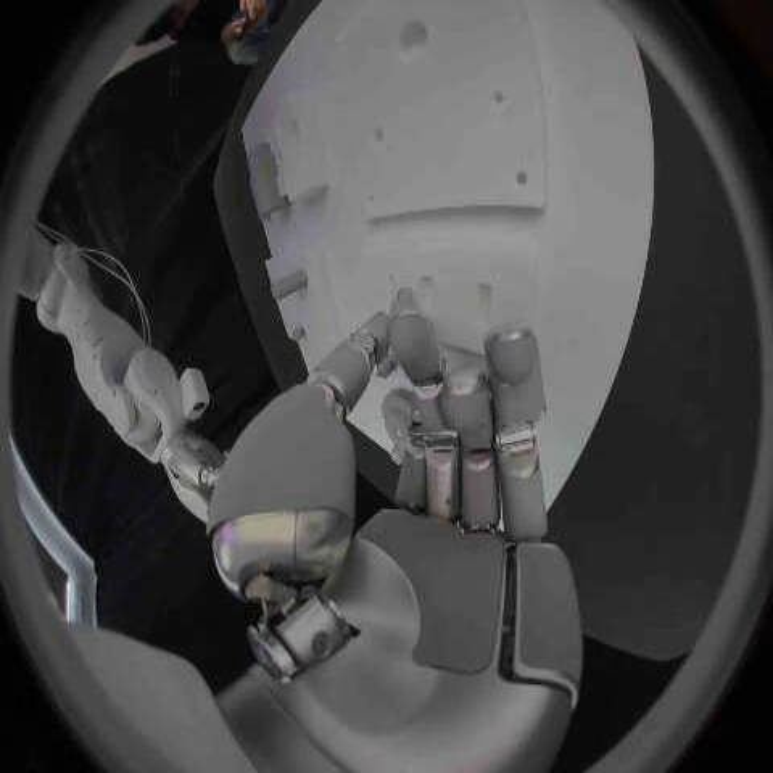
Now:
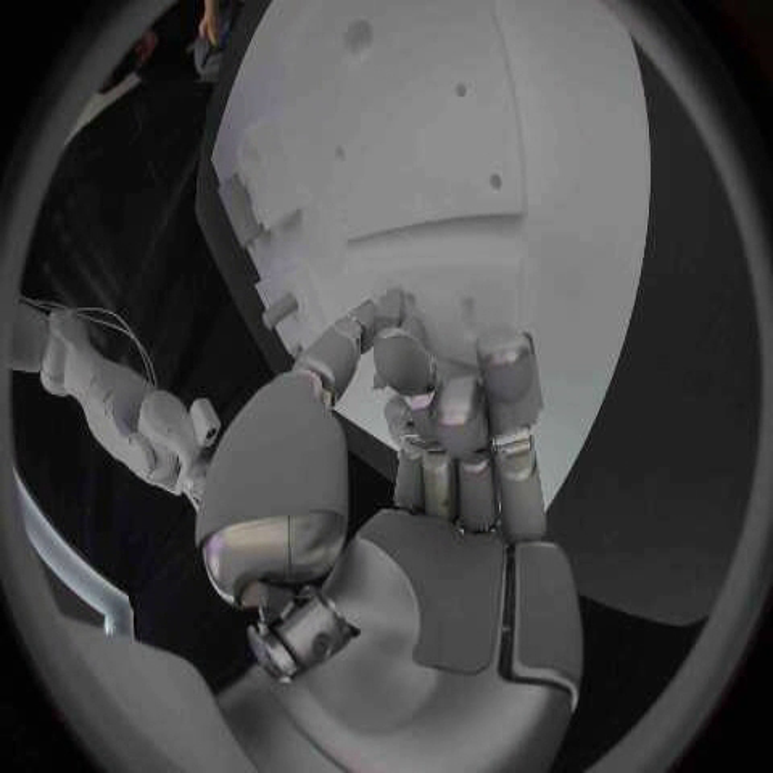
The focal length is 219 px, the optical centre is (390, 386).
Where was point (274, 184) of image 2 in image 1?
[305, 157]
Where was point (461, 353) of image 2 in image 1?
[471, 342]
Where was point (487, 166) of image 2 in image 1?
[514, 165]
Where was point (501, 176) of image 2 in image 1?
[527, 173]
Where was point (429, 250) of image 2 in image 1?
[450, 237]
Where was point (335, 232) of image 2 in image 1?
[359, 212]
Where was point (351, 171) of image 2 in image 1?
[386, 153]
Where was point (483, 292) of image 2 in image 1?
[500, 280]
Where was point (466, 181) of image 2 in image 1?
[493, 174]
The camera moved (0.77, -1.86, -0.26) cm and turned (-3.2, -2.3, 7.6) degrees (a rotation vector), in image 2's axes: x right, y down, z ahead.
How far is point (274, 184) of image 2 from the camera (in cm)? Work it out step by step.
Match in image 1: (305, 157)
Lens distortion: too large to triangulate
Depth by eye ≈ 13.2 cm
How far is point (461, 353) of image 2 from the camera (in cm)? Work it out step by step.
Match in image 1: (471, 342)
Lens distortion: small
Corrected for the turn = (471, 342) rotated by (3.2, 2.3, -7.6) degrees = (475, 317)
Shift in y = 317 − 353 = -36 px
Pixels from centre = 317 − 386 = -69 px
Depth = (focal length × move down − pixels from centre × move ahead) ÷ shift = (219 × (-1.86) − (-69) × (-0.26)) ÷ (-36) = (-407.34 − 17.94) ÷ (-36) = -425.28 ÷ (-36) = 11.8 cm
